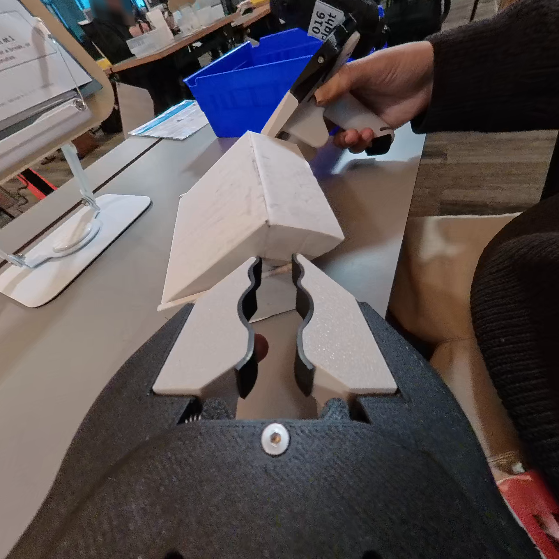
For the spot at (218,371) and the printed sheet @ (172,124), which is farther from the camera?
The printed sheet @ (172,124)
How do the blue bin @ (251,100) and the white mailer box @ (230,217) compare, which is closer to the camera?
The white mailer box
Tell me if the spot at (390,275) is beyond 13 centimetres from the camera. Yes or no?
Yes
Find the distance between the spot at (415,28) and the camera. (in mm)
1395 millimetres
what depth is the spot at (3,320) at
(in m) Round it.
0.30 metres
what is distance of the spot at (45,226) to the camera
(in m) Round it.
0.44 metres
